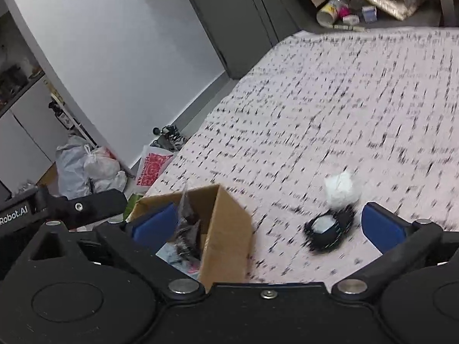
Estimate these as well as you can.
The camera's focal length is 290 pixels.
Input: Which side edge of the frame is the white soft wad closest to: right or left?
Output: Right
Input: If I push the white soft wad from its right side, will it move away from the centre or toward the centre of the photo?
Output: Toward the centre
